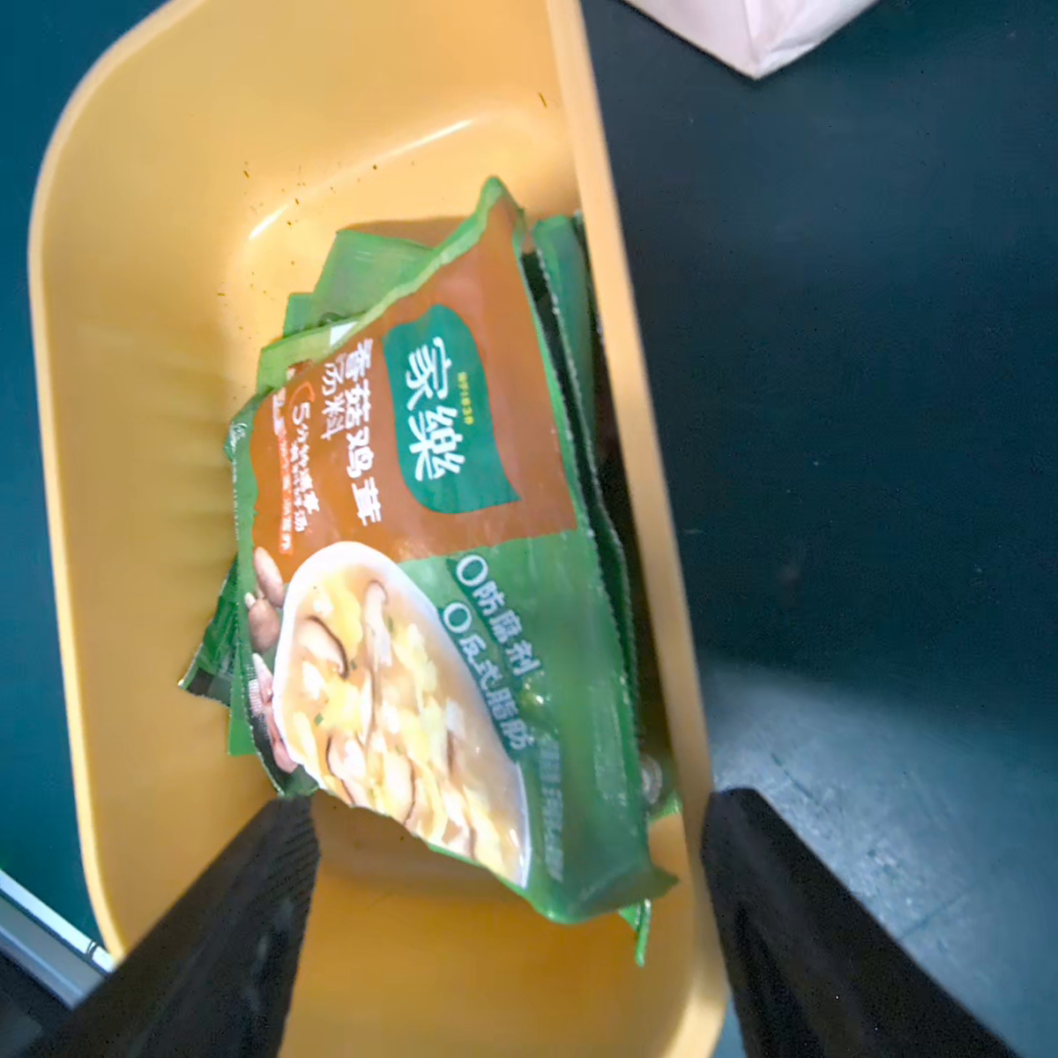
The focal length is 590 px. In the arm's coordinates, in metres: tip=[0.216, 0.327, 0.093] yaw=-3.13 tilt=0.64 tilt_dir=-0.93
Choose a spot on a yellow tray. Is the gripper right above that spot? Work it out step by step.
Yellow tray: pixel (256, 126)
Where the gripper would land: (525, 810)
Offset right in the image ≈ -0.105 m
Offset up in the image ≈ 0.167 m
Image right, in the arm's axes = (cos(yaw), sin(yaw)) = (cos(-3.13), sin(-3.13)) = (-1.000, -0.012)
Image up, in the arm's axes = (-sin(yaw), cos(yaw)) = (0.012, -1.000)
Move = offset right × image right + offset up × image up = -0.105 × (-1.000, -0.012) + 0.167 × (0.012, -1.000) = (0.107, -0.166) m
Goal = tip + move = (0.216, 0.327) + (0.107, -0.166) = (0.323, 0.161) m
Length of the move = √(0.107² + (-0.166)²) = 0.197 m
Lined up (within 0.02 m)? 0.197 ≥ 0.02, so no
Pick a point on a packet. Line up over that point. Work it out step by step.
Packet: pixel (437, 655)
Where the gripper would land: (525, 810)
Offset right in the image ≈ -0.018 m
Offset up in the image ≈ 0.024 m
Image right, in the arm's axes = (cos(yaw), sin(yaw)) = (cos(-3.13), sin(-3.13)) = (-1.000, -0.012)
Image up, in the arm's axes = (-sin(yaw), cos(yaw)) = (0.012, -1.000)
Move = offset right × image right + offset up × image up = -0.018 × (-1.000, -0.012) + 0.024 × (0.012, -1.000) = (0.018, -0.024) m
Goal = tip + move = (0.216, 0.327) + (0.018, -0.024) = (0.234, 0.303) m
Length of the move = √(0.018² + (-0.024)²) = 0.030 m
Lined up before moving (within 0.02 m)? 0.030 ≥ 0.02, so no
